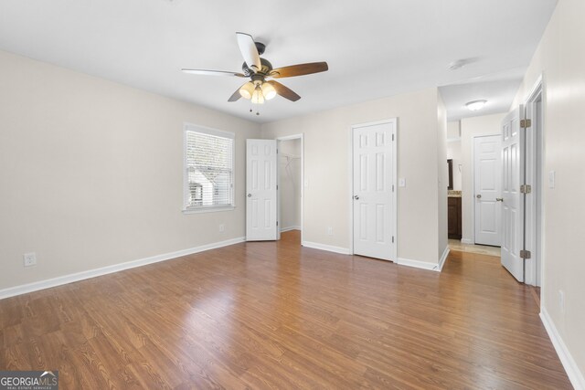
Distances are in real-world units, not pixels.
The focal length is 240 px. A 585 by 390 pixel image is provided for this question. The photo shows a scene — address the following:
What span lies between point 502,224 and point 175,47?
4.62 m

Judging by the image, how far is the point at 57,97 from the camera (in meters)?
2.76

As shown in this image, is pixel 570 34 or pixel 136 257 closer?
pixel 570 34

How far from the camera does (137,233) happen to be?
11.3 ft

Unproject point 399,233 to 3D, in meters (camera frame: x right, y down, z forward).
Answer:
(1.57, 0.56, 3.55)

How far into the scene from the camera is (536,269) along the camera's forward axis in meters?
2.70

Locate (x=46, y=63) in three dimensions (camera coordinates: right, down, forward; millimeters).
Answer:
(-2712, -1449, 2678)

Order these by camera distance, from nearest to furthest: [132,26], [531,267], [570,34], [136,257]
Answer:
[570,34]
[132,26]
[531,267]
[136,257]

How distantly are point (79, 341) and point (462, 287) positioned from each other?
140 inches

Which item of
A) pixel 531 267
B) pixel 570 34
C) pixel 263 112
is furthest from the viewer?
pixel 263 112

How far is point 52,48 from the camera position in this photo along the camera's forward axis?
2.41 m

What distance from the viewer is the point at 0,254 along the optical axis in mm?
2416

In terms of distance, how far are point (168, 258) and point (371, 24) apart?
393 centimetres

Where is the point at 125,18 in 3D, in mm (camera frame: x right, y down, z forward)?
(-1361, -1439, 1984)

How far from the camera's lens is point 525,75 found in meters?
2.88

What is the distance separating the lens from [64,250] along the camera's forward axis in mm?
2814

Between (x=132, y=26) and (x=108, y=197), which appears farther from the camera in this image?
(x=108, y=197)

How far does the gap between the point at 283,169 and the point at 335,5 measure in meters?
4.67

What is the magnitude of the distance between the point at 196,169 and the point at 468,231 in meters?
5.25

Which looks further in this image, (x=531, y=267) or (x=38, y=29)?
(x=531, y=267)

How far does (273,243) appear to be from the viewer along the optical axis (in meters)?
4.89

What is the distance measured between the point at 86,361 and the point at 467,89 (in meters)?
4.81

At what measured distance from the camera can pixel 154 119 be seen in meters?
3.61
